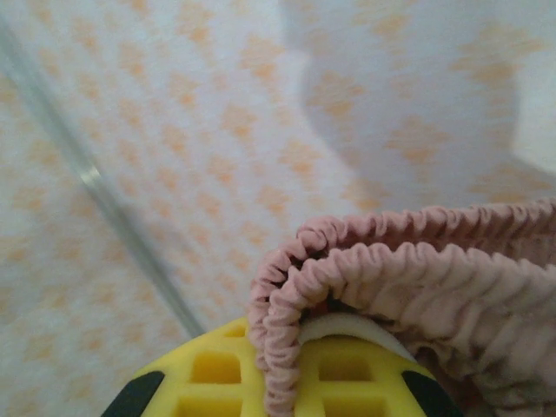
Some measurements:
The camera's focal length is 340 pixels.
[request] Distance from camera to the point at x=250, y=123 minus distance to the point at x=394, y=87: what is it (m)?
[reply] 0.116 m
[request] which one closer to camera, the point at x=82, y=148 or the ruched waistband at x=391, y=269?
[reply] the ruched waistband at x=391, y=269
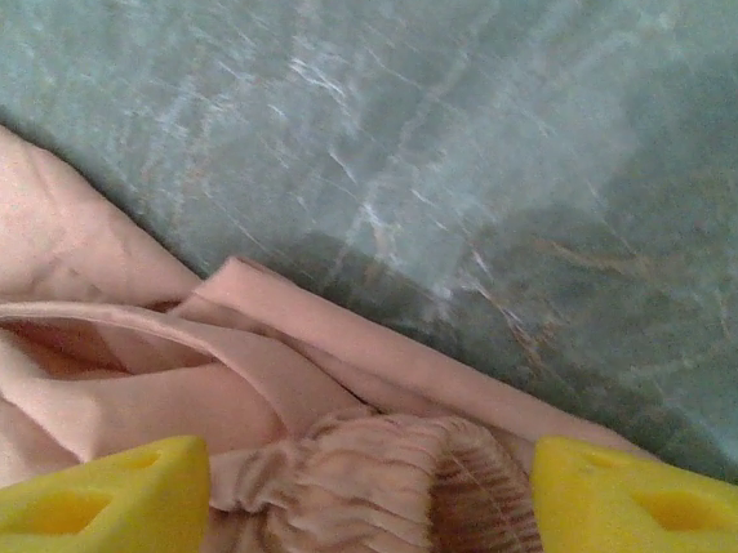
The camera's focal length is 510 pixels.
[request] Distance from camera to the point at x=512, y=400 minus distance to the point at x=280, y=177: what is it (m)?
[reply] -0.031 m
